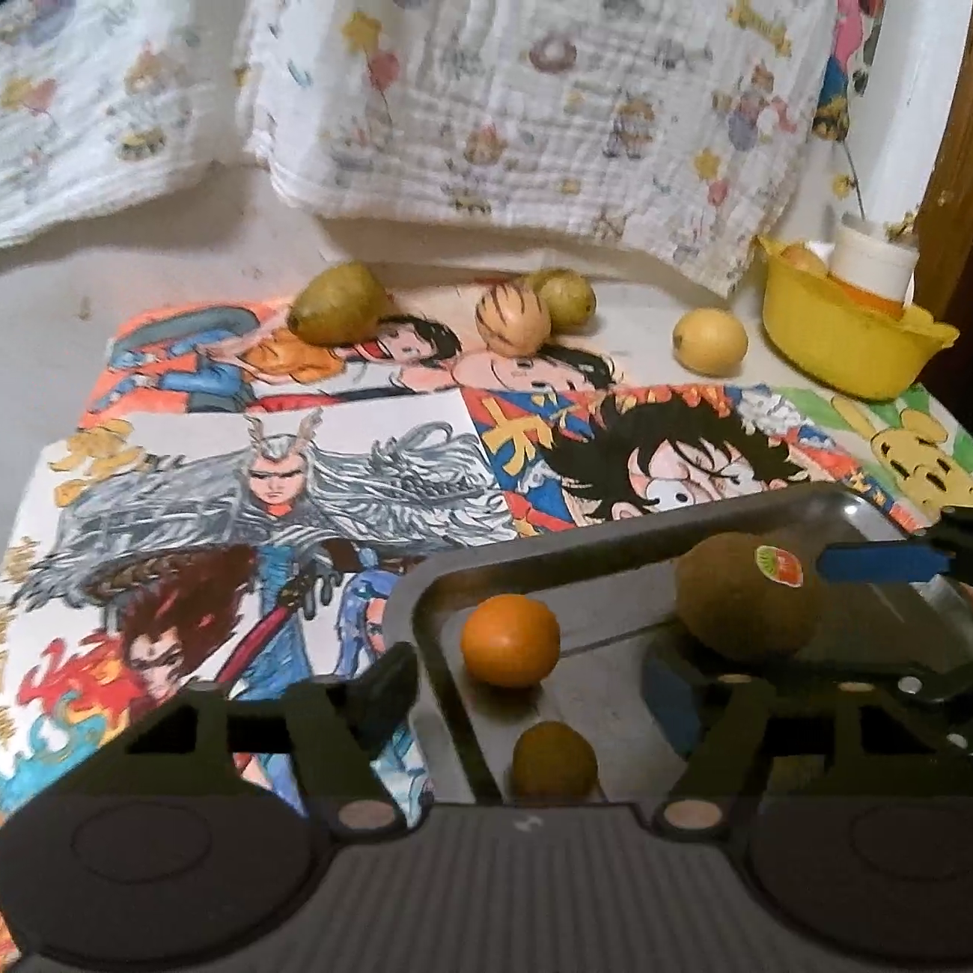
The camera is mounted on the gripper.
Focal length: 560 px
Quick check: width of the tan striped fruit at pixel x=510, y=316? 5.1 centimeters
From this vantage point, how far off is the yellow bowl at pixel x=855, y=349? 40.8 centimeters
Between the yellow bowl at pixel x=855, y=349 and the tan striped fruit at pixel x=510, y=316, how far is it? 30.1 centimeters
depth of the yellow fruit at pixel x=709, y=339 39.6 centimeters
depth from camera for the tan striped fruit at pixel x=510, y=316 35.7 centimeters
